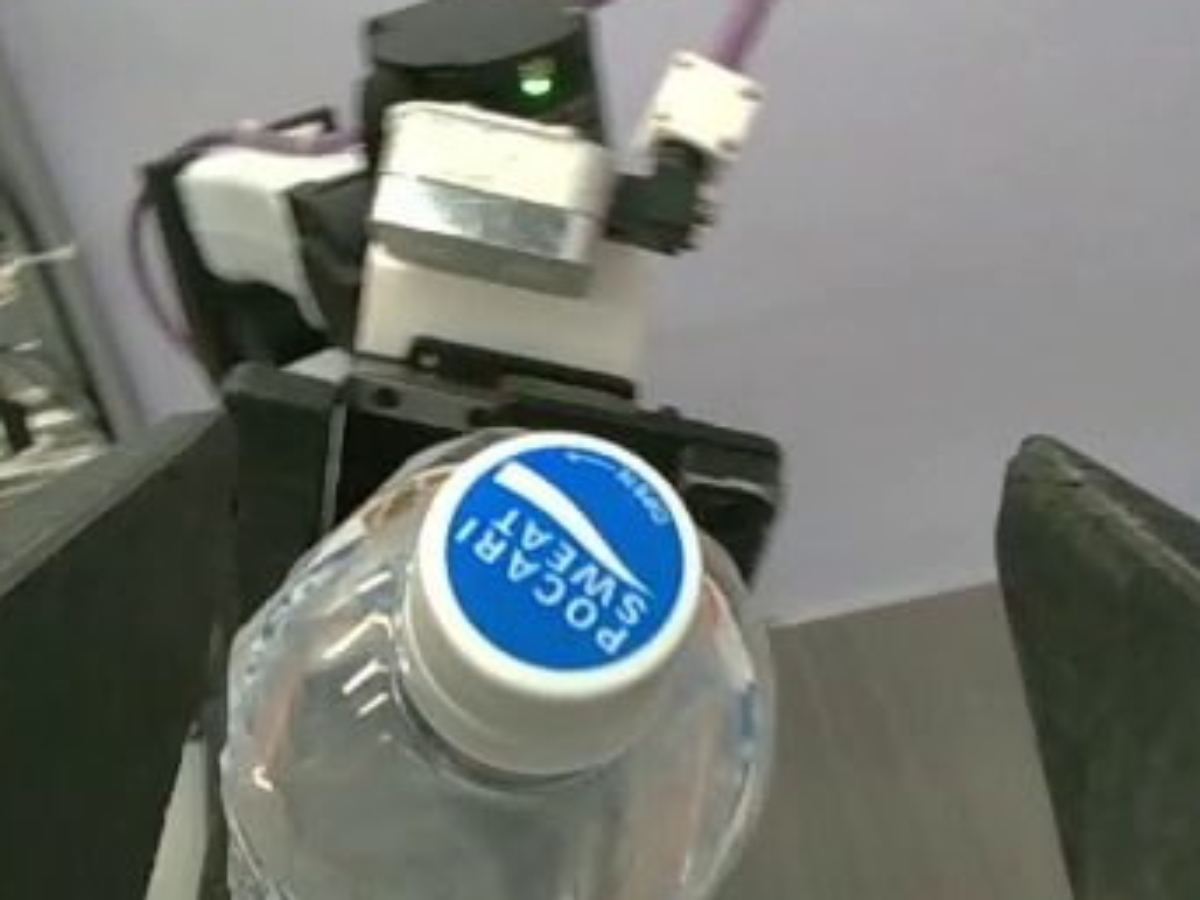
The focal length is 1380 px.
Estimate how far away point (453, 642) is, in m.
0.135
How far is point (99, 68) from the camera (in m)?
0.799
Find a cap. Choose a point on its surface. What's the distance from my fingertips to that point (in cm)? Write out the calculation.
Where the fingertips would meet: at (609, 451), depth ≈ 14.9 cm
Cap: at (554, 558), depth ≈ 13.9 cm
Forward = object depth - fingertip depth = 13.9 - 14.9 = -1.0 cm
Right of the fingertips ≈ -0.5 cm
Down from the fingertips ≈ 1.0 cm
Straight-line distance = √(forward² + right² + down²) = √((-1.0)² + (-0.5)² + 1.0²) = 1.5 cm
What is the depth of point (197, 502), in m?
0.136
